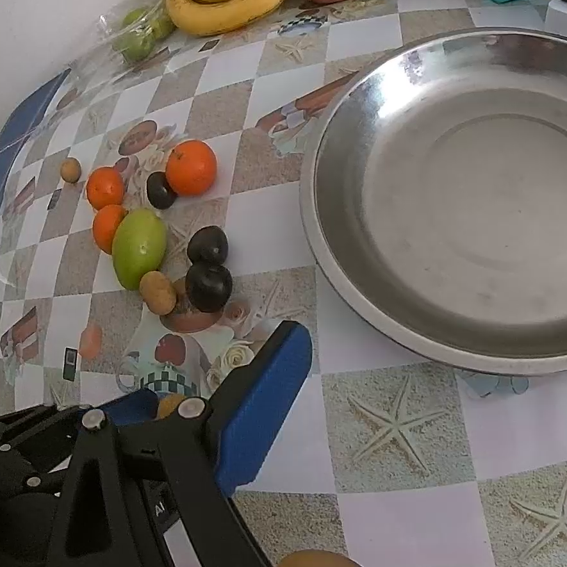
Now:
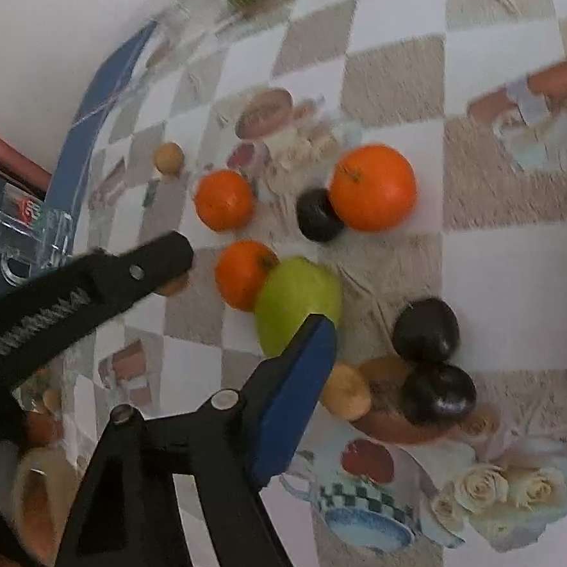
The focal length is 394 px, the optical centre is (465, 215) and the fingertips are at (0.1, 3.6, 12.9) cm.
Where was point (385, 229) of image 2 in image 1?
[197, 195]
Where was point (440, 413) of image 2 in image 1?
[205, 290]
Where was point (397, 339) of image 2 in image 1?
[190, 251]
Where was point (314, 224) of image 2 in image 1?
[156, 193]
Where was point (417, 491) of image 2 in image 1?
[198, 367]
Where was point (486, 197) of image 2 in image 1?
[257, 172]
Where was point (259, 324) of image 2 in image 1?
[115, 262]
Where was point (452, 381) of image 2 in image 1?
[215, 270]
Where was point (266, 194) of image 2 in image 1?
[133, 188]
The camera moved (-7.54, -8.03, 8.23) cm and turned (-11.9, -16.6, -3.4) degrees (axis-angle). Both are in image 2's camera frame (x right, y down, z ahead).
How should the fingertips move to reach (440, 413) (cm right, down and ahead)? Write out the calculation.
Match in image 1: (205, 290)
Lens distortion: noticeable, but triangulation still works here
Without the rotation = (205, 290) rotated by (11.9, 16.6, 3.4) degrees = (347, 192)
Disparity in y = 192 - 413 = -221 px
Pixels from centre = 192 - 215 = -23 px
Depth = (focal length * move down - pixels from centre * move ahead) / disparity = (394 * (-8.03) - (-23) * 8.23) / (-221) = (-3163.82 - (-189.29)) / (-221) = -2974.53 / (-221) = 13.5 cm
Right of the camera ~ -0.9 cm
Down from the camera ~ 7.5 cm
Offset = (right, down, depth) - fingertips = (-0.9, 7.5, 13.5) - (0.1, 3.6, 12.9) = (-1.0, 3.9, 0.6) cm
Between the fingers? no
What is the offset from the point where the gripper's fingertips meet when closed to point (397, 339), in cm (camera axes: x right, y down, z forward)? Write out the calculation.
Match in image 1: (190, 251)
Lens distortion: noticeable, but triangulation still works here
Without the rotation = (190, 251) rotated by (11.9, 16.6, 3.4) degrees = (335, 158)
Disparity in y = 158 - 339 = -181 px
Pixels from centre = 158 - 215 = -57 px
Depth = (focal length * move down - pixels from centre * move ahead) / disparity = (394 * (-8.03) - (-57) * 8.23) / (-181) = (-3163.82 - (-469.11)) / (-181) = -2694.71 / (-181) = 14.9 cm
Right of the camera ~ -2.7 cm
Down from the camera ~ 4.9 cm
Offset = (right, down, depth) - fingertips = (-2.7, 4.9, 14.9) - (0.1, 3.6, 12.9) = (-2.8, 1.3, 2.0) cm
Between the fingers? no
